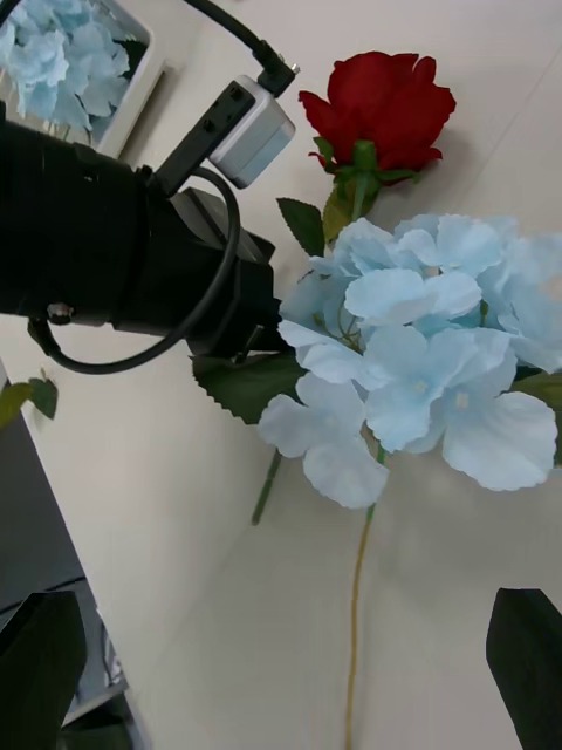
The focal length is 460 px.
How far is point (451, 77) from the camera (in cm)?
30.2
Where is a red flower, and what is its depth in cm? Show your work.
Location: (403, 108)
Edges: (305, 108), (451, 113)
Span in pixels = √((451 - 305)² + (113 - 108)²) = 146 px
True span ≈ 8.7 cm
Depth = focal length × true span / span in pixels = 460 × 8.7 / 146 = 27.4 cm
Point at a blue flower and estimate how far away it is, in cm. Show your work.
Location: (328, 430)
Edges: (296, 401), (385, 485)
Span in pixels = √((385 - 296)² + (485 - 401)²) = 122 px
True span ≈ 5.0 cm
Depth = focal length × true span / span in pixels = 460 × 5.0 / 122 = 18.9 cm
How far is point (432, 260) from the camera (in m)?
0.194
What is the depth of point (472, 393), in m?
0.173
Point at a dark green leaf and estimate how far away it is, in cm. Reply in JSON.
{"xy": [305, 223], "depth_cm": 29.0}
